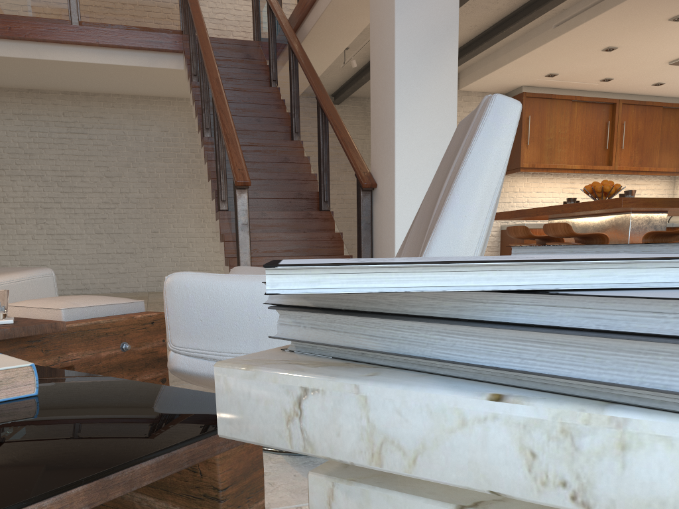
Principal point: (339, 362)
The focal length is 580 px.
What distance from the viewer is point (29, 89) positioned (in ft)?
26.4

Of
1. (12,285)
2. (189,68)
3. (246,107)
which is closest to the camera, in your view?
(12,285)

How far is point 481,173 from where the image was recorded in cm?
155

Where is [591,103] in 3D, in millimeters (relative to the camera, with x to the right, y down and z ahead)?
(3739, -3832, 8566)

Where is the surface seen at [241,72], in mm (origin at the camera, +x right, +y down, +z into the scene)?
(-1180, -3495, 6971)

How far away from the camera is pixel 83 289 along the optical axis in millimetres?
8691

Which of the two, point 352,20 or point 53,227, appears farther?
point 53,227

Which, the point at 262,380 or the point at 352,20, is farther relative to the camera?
the point at 352,20

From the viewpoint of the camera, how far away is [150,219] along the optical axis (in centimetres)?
881

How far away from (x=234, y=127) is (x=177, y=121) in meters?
5.05

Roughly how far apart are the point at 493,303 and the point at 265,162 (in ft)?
18.4

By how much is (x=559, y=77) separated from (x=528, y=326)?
8.87 metres

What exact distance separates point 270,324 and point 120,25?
286 inches

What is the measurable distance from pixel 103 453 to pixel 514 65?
7.98 m

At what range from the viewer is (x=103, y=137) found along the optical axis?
27.6 feet

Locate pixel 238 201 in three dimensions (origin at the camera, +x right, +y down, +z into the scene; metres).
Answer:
(-0.68, -1.08, 3.90)

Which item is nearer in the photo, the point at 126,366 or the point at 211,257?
the point at 126,366

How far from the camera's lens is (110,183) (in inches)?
337

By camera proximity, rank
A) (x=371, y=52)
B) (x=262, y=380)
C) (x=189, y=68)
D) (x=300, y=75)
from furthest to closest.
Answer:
(x=189, y=68), (x=300, y=75), (x=371, y=52), (x=262, y=380)

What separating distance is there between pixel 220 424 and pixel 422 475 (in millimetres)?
161

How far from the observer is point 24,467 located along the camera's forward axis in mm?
651

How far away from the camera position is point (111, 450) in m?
0.70

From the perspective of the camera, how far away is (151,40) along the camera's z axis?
7.04m
